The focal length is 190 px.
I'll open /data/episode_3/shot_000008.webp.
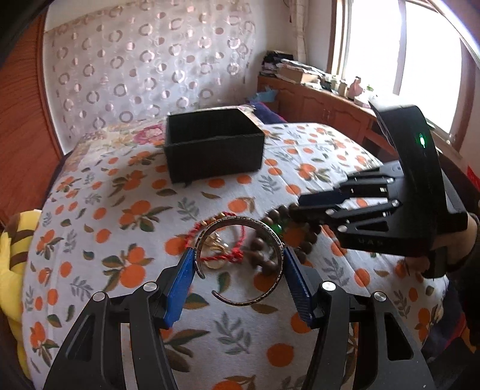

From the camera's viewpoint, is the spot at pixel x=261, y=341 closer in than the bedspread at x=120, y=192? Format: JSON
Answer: {"estimate": true}
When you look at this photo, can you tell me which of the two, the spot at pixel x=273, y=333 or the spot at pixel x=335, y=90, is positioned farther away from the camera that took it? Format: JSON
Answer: {"estimate": "spot at pixel x=335, y=90"}
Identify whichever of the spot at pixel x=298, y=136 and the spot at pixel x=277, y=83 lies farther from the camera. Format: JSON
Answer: {"estimate": "spot at pixel x=277, y=83"}
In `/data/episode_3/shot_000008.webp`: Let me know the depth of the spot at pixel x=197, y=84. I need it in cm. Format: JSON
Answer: {"estimate_cm": 170.9}
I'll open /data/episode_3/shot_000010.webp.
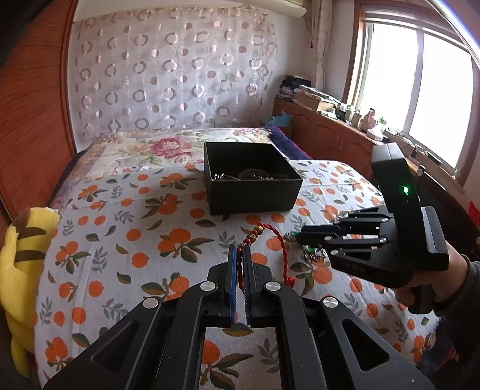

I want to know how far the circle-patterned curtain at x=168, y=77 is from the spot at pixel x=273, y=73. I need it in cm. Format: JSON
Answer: {"estimate_cm": 123.3}
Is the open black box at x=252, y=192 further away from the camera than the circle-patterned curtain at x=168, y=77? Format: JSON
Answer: {"estimate": false}
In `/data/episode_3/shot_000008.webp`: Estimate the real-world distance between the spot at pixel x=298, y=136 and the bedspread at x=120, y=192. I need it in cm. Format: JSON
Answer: {"estimate_cm": 35.2}
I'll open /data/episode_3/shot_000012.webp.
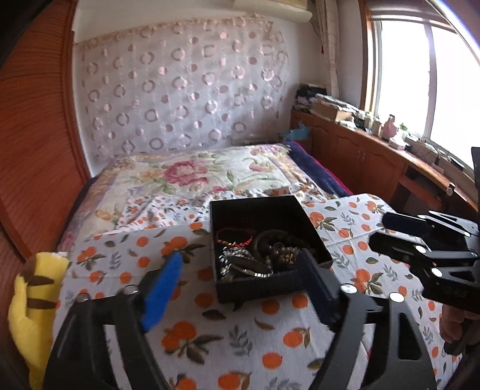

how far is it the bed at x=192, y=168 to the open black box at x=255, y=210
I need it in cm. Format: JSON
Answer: {"estimate_cm": 89.4}
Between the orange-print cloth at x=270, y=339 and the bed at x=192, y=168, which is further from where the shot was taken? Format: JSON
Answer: {"estimate": "bed"}
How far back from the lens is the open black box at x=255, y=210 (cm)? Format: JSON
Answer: {"estimate_cm": 27.0}
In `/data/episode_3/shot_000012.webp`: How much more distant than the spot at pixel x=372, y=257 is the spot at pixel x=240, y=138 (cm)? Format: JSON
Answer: {"estimate_cm": 181.9}
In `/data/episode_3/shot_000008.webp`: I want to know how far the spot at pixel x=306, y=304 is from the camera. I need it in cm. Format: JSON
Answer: {"estimate_cm": 7.1}
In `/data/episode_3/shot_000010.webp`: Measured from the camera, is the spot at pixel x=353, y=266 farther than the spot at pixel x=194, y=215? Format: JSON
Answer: {"estimate": false}
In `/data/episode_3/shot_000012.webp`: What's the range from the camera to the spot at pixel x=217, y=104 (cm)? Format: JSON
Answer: {"estimate_cm": 176.7}
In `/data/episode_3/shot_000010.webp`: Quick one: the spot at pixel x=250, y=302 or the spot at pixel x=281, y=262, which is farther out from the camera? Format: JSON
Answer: {"estimate": "spot at pixel x=281, y=262"}
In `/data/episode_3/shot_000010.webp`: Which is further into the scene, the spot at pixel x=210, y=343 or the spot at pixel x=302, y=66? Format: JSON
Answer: {"estimate": "spot at pixel x=302, y=66"}
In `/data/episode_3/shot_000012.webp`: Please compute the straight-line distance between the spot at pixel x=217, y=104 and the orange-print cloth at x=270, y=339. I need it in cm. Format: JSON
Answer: {"estimate_cm": 203.2}
